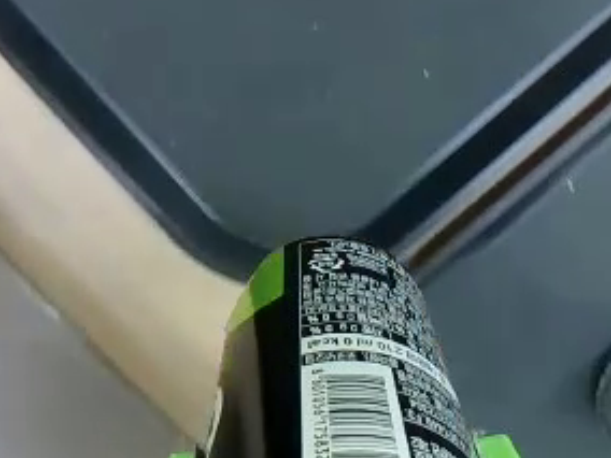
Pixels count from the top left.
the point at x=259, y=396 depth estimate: 12.7 centimeters
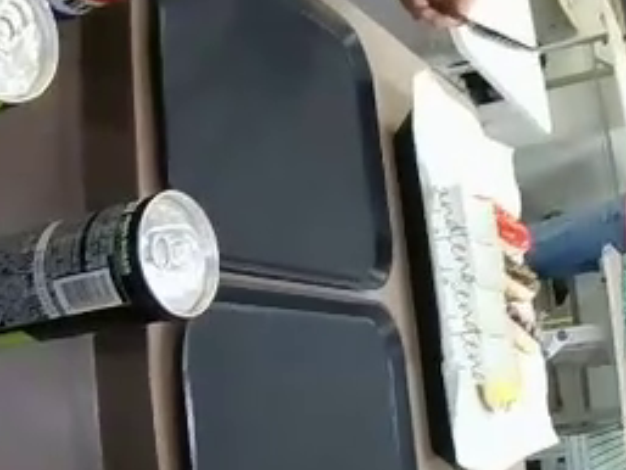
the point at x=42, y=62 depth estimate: 30.2 centimeters
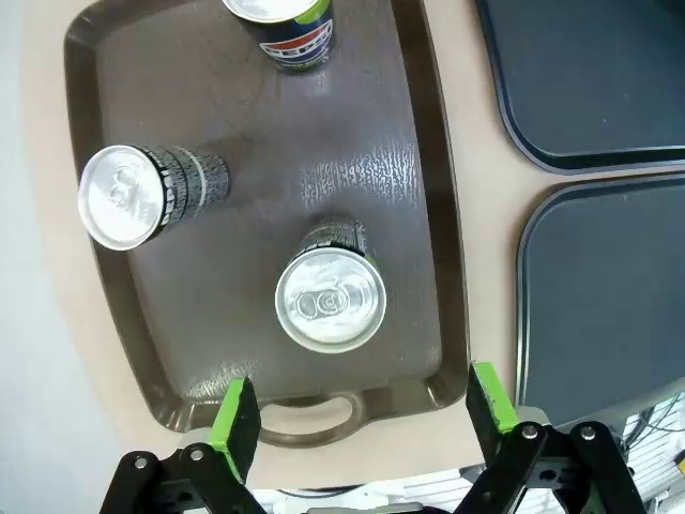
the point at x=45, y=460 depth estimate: 39.9 centimeters
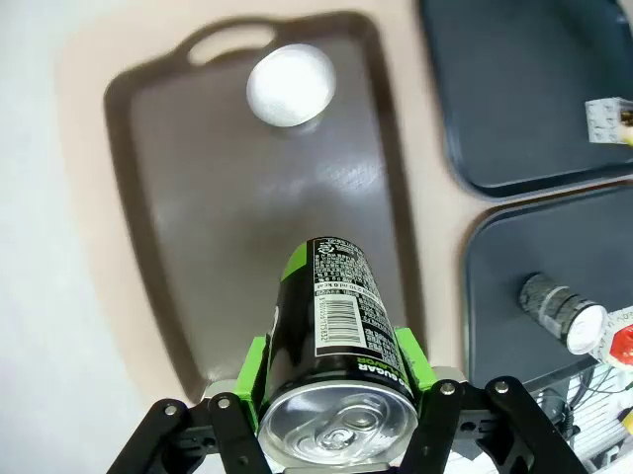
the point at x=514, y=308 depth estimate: 38.2 centimeters
